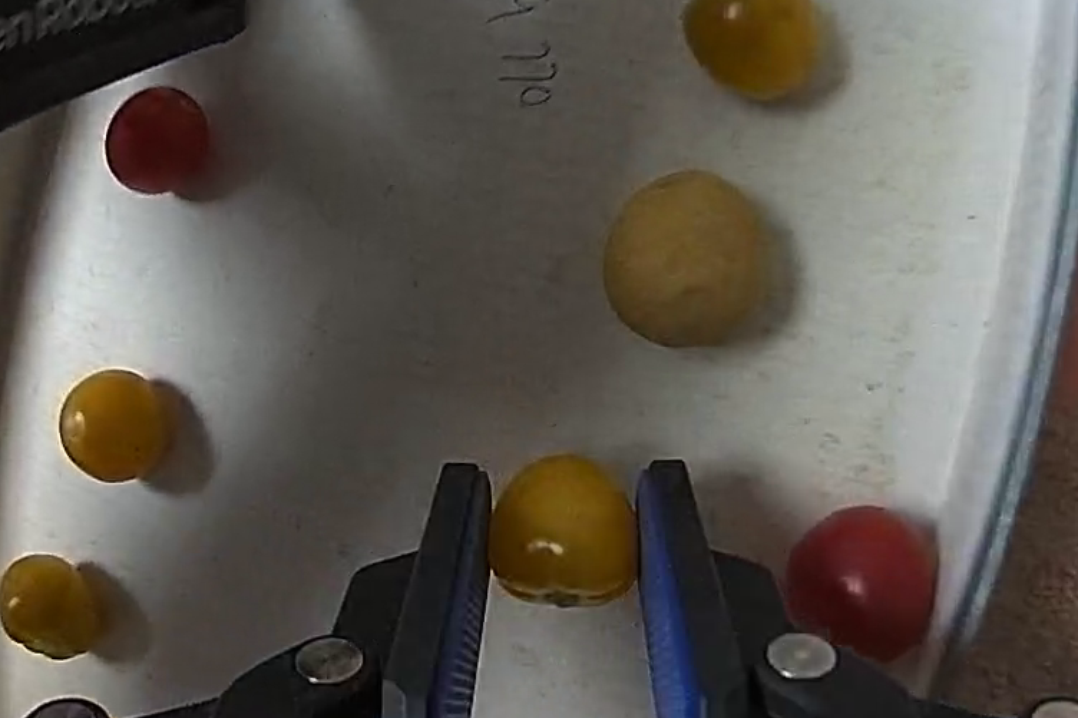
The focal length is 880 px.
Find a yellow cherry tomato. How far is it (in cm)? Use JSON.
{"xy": [559, 523], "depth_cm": 11.8}
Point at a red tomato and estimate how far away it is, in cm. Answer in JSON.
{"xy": [161, 136], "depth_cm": 15.3}
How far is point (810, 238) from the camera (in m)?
0.139
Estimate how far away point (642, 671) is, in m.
0.137
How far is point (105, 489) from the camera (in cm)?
16.7
